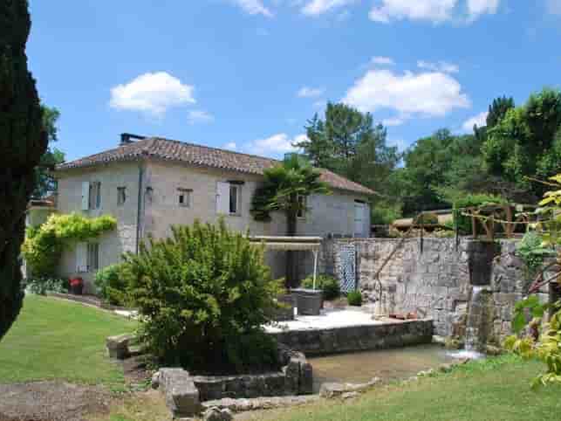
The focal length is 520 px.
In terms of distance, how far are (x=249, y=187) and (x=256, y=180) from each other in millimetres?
513

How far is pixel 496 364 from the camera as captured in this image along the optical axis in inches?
347

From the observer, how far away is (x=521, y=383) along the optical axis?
22.6 feet

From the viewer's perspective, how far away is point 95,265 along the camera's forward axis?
20.9 metres

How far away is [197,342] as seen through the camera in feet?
31.2

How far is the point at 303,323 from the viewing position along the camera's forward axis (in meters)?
14.6

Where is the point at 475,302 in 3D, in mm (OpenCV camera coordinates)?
(5450, 2578, 14537)

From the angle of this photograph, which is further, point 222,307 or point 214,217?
point 214,217

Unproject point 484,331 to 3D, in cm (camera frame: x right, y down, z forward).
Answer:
(556, 329, 1413)

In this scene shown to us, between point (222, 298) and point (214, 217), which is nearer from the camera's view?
point (222, 298)

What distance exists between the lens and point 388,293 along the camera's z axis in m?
17.8

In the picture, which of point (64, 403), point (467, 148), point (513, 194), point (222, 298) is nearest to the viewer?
point (64, 403)

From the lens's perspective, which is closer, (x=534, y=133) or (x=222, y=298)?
(x=222, y=298)

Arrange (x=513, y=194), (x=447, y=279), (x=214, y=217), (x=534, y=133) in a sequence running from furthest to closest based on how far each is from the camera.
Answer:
(x=513, y=194), (x=534, y=133), (x=214, y=217), (x=447, y=279)

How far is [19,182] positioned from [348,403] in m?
5.05

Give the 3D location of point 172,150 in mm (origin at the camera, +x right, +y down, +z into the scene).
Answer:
(-4205, -2324, 20267)

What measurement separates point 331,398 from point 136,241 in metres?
12.6

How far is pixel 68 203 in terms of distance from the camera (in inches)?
890

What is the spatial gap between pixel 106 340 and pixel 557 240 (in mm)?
10119

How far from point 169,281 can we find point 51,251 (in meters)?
14.1

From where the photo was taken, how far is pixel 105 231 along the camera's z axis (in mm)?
20036

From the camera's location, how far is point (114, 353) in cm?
987

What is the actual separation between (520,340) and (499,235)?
1500 cm
